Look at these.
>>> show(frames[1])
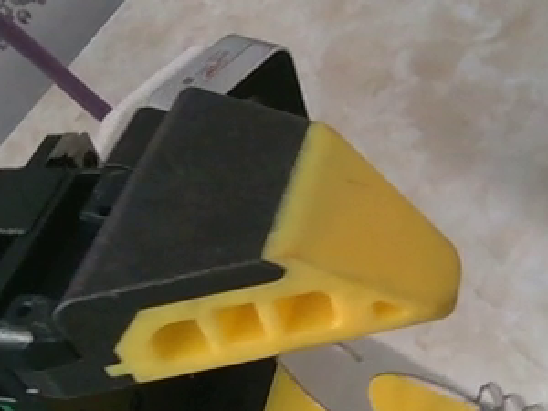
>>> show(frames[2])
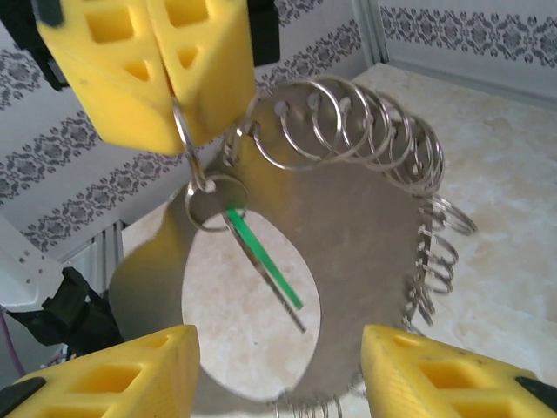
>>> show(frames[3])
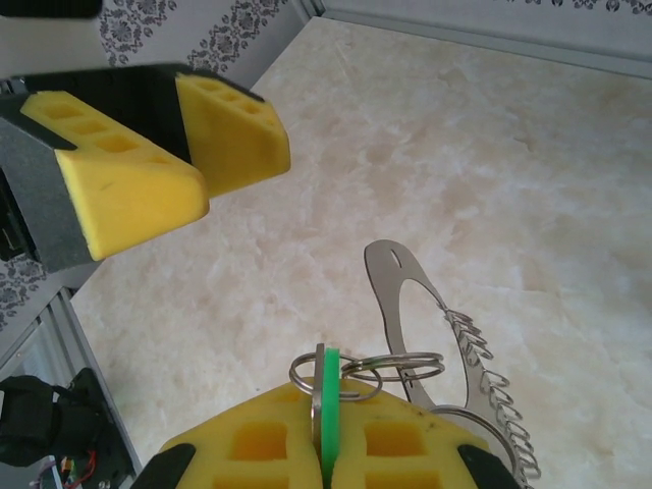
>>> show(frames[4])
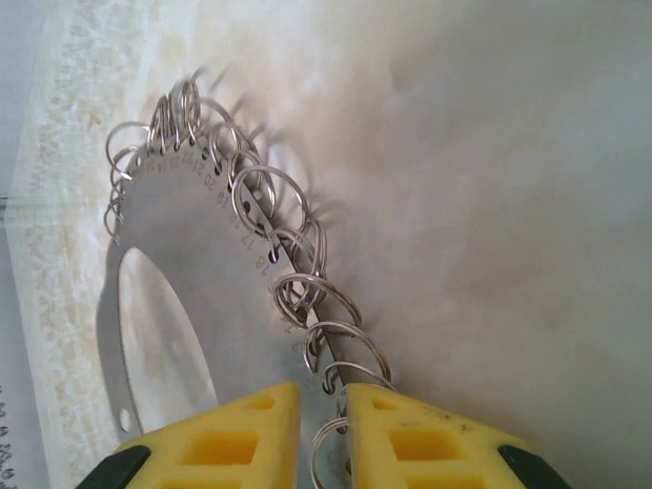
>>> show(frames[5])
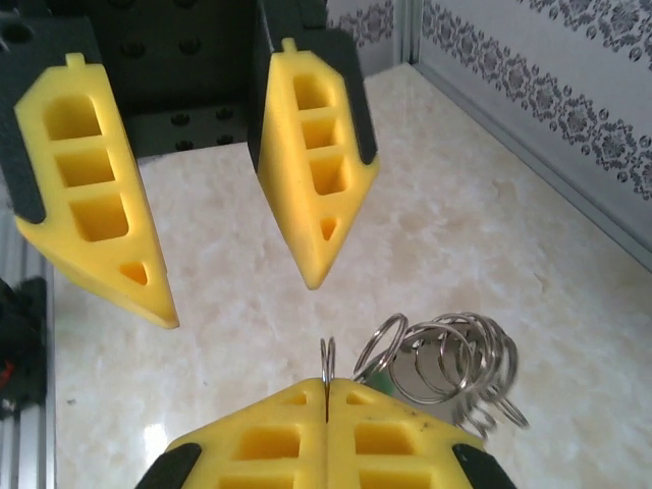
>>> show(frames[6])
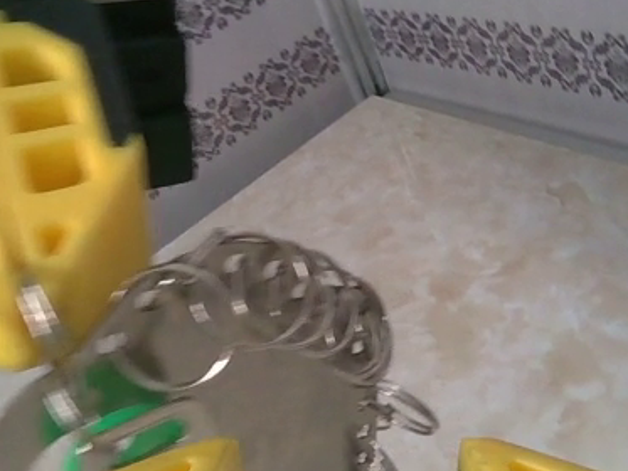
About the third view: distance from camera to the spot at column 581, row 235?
381 millimeters

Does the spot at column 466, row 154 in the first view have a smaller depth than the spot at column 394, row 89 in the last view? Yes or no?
yes

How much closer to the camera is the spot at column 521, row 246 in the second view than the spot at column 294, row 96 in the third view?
308 millimeters

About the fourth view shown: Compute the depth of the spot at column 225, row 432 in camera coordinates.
71 millimeters

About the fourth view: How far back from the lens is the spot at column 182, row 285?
172 millimeters

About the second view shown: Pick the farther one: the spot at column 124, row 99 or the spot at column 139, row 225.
the spot at column 139, row 225

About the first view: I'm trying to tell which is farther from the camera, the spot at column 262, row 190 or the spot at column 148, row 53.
the spot at column 148, row 53

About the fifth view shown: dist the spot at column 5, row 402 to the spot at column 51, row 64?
545 millimeters

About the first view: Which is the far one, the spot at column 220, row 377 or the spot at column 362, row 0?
the spot at column 362, row 0

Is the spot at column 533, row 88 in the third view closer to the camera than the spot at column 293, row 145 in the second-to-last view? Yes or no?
no

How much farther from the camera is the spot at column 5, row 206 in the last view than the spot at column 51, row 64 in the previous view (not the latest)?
24 millimeters

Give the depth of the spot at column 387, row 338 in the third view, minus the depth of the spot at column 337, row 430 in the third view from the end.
314 millimeters

